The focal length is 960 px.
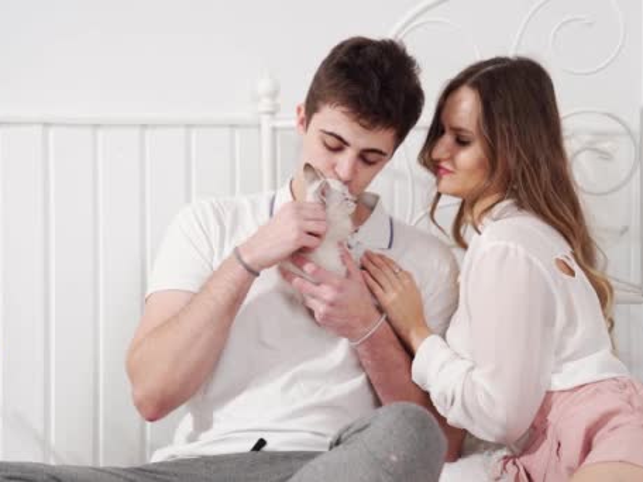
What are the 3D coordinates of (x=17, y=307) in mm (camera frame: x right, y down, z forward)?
(-575, 127, 1838)

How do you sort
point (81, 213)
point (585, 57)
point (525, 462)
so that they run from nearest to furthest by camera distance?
point (525, 462), point (81, 213), point (585, 57)

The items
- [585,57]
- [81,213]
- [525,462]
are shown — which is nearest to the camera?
[525,462]

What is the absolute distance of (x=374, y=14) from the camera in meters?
2.16

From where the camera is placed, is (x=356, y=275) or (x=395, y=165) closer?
(x=356, y=275)

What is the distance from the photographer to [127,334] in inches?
75.5

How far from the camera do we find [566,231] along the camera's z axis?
58.6 inches

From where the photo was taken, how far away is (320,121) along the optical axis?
4.85 feet

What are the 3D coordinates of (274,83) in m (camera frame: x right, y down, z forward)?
(-0.10, -0.32, 1.95)

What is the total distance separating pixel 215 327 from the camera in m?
1.38

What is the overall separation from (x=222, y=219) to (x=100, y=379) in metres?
0.54

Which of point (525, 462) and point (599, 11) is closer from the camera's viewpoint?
point (525, 462)

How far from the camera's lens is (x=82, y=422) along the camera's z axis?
6.24 feet

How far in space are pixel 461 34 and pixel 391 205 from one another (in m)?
0.43

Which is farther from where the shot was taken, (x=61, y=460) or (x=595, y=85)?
(x=595, y=85)

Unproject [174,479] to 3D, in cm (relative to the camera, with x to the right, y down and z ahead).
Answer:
(-20, 32, 130)

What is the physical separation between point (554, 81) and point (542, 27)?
0.43 feet

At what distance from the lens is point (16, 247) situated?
183 cm

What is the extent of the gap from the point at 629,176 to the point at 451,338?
682 mm

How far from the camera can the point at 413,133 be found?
208 cm

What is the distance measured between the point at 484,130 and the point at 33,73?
94 centimetres

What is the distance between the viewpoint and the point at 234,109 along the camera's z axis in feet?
6.72

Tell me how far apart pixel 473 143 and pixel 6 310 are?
94 centimetres
